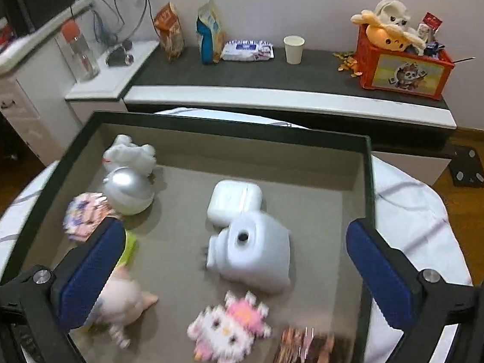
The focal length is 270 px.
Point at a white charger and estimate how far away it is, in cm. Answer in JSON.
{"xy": [233, 199], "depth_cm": 21.4}
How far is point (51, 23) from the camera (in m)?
0.764
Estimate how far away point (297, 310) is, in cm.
16.7
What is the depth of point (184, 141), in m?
0.255
